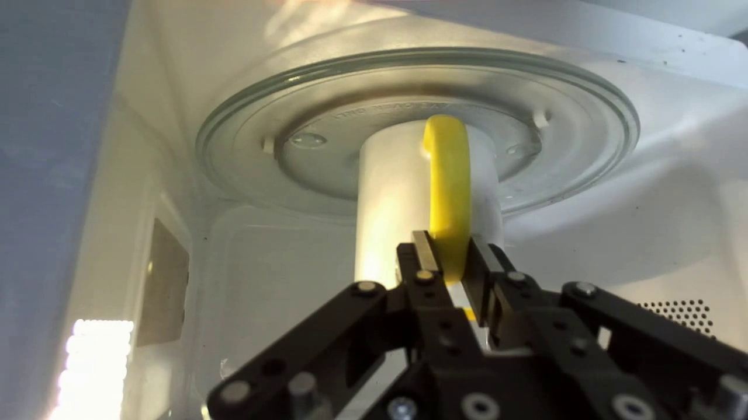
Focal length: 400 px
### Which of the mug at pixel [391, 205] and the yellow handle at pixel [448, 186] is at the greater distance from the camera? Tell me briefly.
Looks like the mug.

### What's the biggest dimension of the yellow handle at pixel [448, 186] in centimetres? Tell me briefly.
7.2 centimetres.

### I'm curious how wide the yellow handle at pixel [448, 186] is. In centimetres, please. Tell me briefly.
About 1.6 centimetres, judging by the image.

